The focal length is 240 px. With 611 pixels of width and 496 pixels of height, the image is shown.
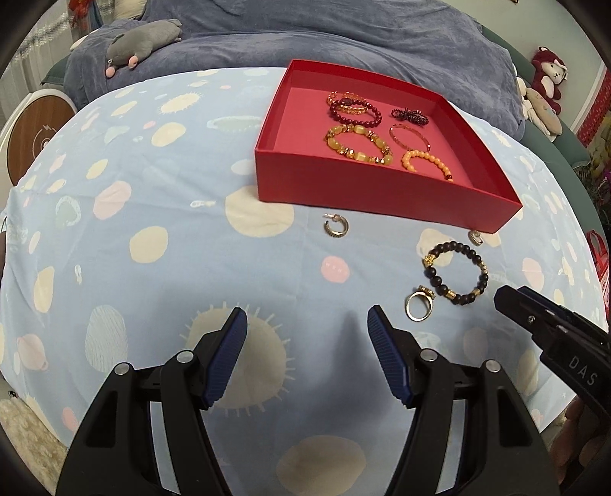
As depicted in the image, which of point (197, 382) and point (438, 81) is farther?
point (438, 81)

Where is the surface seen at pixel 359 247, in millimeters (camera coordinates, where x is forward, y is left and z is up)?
(165, -38, 0)

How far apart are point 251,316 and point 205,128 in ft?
0.70

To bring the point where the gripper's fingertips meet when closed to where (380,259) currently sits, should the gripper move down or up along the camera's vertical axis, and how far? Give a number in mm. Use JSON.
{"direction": "up", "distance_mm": 26}

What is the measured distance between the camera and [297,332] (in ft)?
0.43

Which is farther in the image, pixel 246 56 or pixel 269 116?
pixel 246 56

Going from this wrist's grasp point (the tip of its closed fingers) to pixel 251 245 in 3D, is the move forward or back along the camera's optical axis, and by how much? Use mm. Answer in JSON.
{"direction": "forward", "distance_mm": 26}

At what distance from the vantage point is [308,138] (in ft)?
0.73

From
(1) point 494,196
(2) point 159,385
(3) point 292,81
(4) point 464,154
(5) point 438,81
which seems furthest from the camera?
(5) point 438,81

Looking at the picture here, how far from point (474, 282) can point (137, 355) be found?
0.26 m

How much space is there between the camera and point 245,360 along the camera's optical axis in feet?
0.39

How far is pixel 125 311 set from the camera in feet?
0.40

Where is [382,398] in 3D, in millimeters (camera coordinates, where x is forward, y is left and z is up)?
(114, -46, -90)

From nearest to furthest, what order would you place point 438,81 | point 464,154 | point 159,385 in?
point 159,385
point 464,154
point 438,81

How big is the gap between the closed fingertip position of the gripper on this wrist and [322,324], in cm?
1.6

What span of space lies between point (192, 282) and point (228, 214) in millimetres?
58

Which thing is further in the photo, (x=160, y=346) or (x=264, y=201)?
(x=264, y=201)

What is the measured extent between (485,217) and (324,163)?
159 millimetres

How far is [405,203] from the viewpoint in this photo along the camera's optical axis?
168 millimetres

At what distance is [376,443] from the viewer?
0.10 metres

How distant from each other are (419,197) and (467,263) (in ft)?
0.25

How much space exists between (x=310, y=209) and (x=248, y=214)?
1.83 inches

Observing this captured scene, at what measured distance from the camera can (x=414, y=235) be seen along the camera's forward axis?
0.578 feet

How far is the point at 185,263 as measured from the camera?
0.14 m

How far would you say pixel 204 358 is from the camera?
0.245 ft

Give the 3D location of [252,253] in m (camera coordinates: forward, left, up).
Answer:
(0.154, 0.035, -0.004)

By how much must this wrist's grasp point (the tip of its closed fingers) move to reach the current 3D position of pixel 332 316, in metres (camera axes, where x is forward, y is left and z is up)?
(0.008, -0.016, -0.007)
